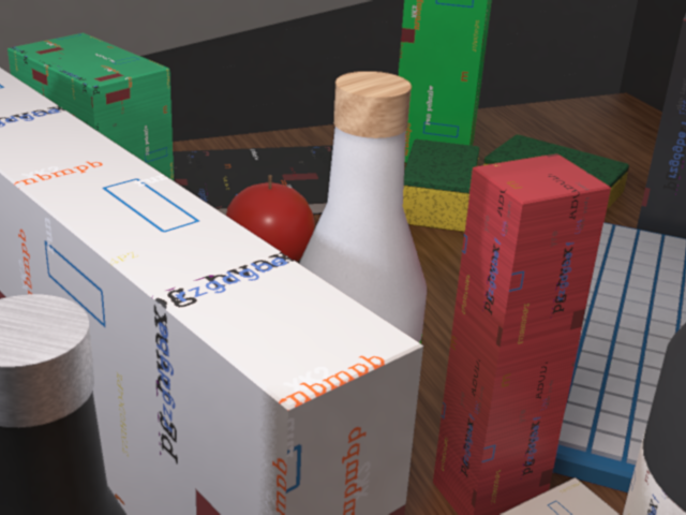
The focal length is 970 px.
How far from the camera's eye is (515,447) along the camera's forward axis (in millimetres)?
476

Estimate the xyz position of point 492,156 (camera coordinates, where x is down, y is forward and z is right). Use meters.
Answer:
(-0.089, 0.848, 0.131)

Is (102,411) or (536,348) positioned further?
(536,348)

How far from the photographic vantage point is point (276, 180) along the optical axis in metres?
0.82

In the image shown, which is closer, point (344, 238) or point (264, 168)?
point (344, 238)

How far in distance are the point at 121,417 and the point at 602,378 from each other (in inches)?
13.28

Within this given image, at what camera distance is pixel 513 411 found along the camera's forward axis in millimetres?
462

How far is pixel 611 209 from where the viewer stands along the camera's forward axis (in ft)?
2.72

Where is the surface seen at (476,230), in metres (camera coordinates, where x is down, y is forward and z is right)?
(-0.012, 0.437, 0.060)

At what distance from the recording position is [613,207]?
0.83 metres

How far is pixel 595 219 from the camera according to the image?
42.5 centimetres

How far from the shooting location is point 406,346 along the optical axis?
287 millimetres

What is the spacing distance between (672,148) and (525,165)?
1.150 feet

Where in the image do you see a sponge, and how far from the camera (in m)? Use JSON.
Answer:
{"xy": [438, 184], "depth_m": 0.762}

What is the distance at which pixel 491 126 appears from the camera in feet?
3.24

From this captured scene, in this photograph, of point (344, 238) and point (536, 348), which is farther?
point (536, 348)

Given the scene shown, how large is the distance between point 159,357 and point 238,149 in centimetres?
57.7

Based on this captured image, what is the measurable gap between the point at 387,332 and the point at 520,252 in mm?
138
